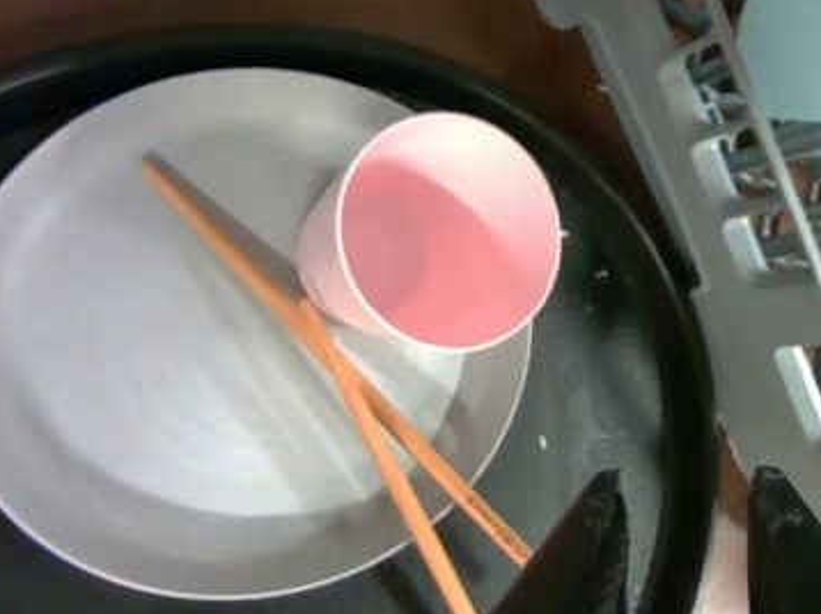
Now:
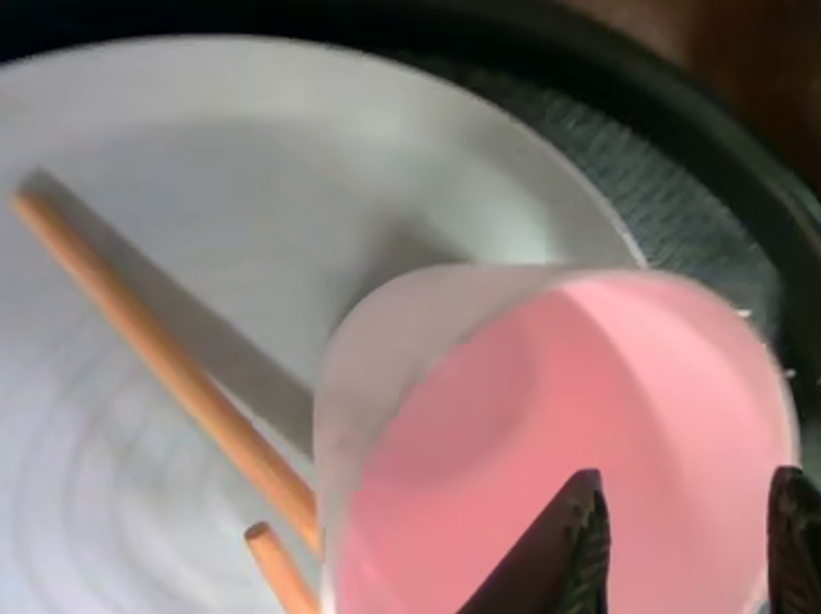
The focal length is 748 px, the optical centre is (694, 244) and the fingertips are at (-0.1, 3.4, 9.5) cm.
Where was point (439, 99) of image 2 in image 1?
[346, 94]
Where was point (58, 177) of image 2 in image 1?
[160, 154]
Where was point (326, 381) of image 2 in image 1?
[301, 258]
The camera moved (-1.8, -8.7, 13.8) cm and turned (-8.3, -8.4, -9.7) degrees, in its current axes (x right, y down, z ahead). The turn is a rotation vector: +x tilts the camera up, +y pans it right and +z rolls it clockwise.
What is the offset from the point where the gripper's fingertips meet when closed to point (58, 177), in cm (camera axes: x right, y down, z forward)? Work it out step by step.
Same point in image 1: (160, 154)
Lens distortion: small
Without the rotation = (160, 154) rotated by (8.3, 8.4, 9.7) degrees = (325, -22)
Parallax in x = 325 − 58 = 267 px
Pixels from centre = 325 − 694 = -369 px
Depth = (focal length × move right − pixels from centre × move ahead) ÷ parallax = (748 × (-1.8) − (-369) × 13.8) ÷ 267 = (-1346.4 − (-5092.2)) ÷ 267 = 3745.8 ÷ 267 = 14.0 cm
Right of the camera ≈ -12.1 cm
Down from the camera ≈ -1.3 cm
Offset = (right, down, depth) − fingertips = (-12.1, -1.3, 14.0) − (-0.1, 3.4, 9.5) = (-12.0, -4.7, 4.5) cm
Between the fingers? no
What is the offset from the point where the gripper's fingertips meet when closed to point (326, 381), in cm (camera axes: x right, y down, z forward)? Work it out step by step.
Same point in image 1: (301, 258)
Lens distortion: small
Without the rotation = (301, 258) rotated by (8.3, 8.4, 9.7) degrees = (439, 97)
Parallax in y = 97 − 381 = -284 px
Pixels from centre = 97 − 244 = -147 px
Depth = (focal length × move down − pixels from centre × move ahead) ÷ parallax = (748 × (-8.7) − (-147) × 13.8) ÷ (-284) = (-6507.6 − (-2028.6)) ÷ (-284) = -4479 ÷ (-284) = 15.8 cm
Right of the camera = (x − centre x) × depth ÷ focal length = (326 − 694) × 15.8 ÷ 748 = -7.8 cm
Down from the camera = (y − centre y) × depth ÷ focal length = (381 − 244) × 15.8 ÷ 748 = 2.9 cm
Offset = (right, down, depth) − fingertips = (-7.8, 2.9, 15.8) − (-0.1, 3.4, 9.5) = (-7.7, -0.5, 6.3) cm
Between the fingers? no
